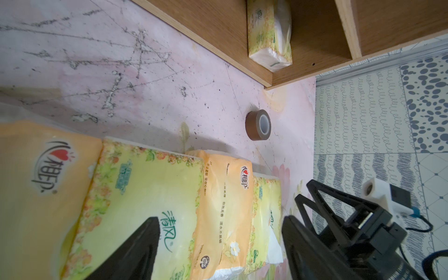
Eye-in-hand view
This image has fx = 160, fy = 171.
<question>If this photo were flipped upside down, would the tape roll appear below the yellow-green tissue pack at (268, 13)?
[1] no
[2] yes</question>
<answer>1</answer>
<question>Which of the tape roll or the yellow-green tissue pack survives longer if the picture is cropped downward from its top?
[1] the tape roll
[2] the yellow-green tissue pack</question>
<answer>1</answer>
